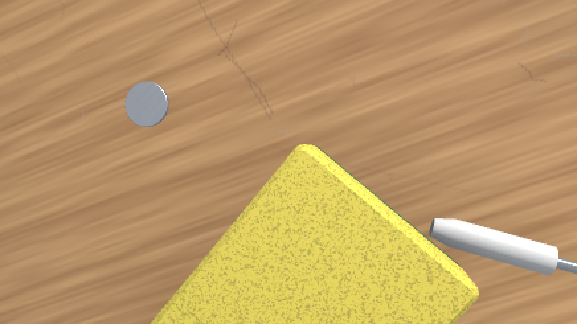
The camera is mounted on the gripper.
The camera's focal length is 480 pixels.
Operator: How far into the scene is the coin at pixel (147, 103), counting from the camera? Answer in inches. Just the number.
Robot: 7.6
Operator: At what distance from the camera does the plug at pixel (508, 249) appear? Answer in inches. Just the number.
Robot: 6.5
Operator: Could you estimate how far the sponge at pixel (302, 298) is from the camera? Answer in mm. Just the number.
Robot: 157
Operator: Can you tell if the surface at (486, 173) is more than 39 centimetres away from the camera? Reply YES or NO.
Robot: NO
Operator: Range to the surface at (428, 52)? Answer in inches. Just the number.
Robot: 7.0
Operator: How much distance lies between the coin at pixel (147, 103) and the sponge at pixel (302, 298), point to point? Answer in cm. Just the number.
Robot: 9.9
